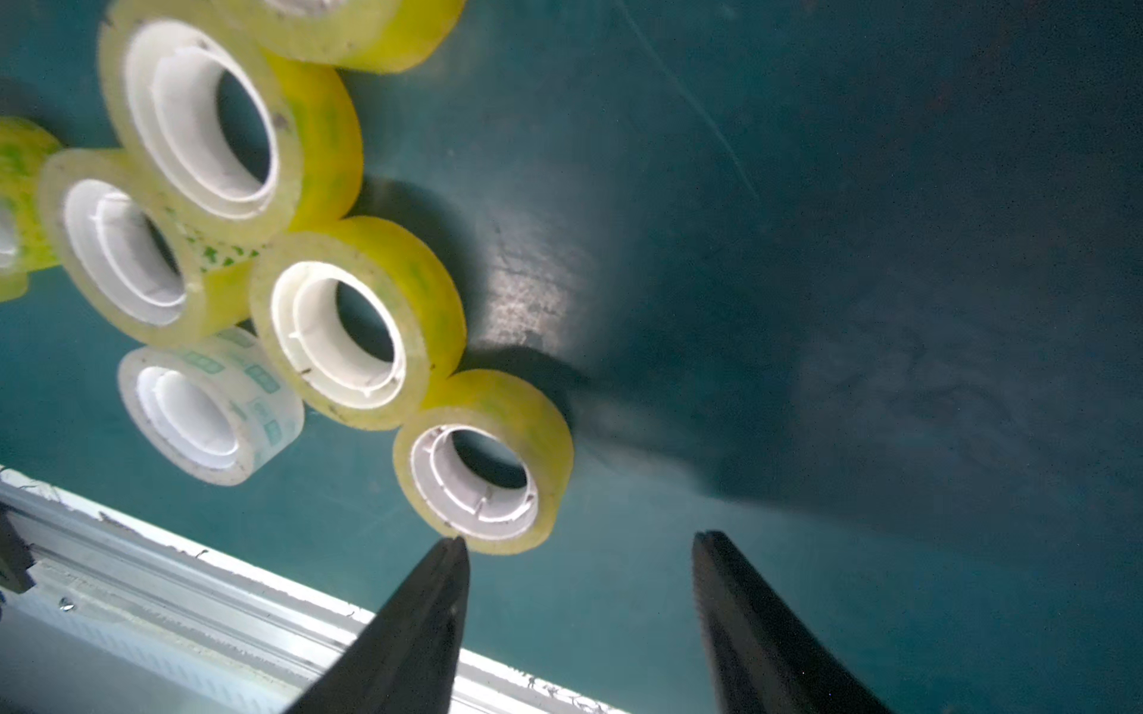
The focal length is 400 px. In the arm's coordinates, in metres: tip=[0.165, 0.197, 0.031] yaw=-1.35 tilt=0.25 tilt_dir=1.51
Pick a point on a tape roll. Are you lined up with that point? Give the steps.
Tape roll: at (540, 432)
Where the gripper would land: (591, 494)
Offset right in the picture ≈ -0.012 m
Offset up in the picture ≈ 0.026 m
Picture right, in the arm's axes = (cos(yaw), sin(yaw)) = (cos(-1.35), sin(-1.35)) = (0.219, -0.976)
Picture up, in the arm's axes = (-sin(yaw), cos(yaw)) = (0.976, 0.219)
Move = offset right × picture right + offset up × picture up = -0.012 × (0.219, -0.976) + 0.026 × (0.976, 0.219) = (0.023, 0.017) m
Target = tip + move = (0.165, 0.197) + (0.023, 0.017) = (0.188, 0.214) m
Distance to move = √(0.023² + 0.017²) = 0.029 m
Lined up (within 0.02 m)? 0.029 ≥ 0.02, so no
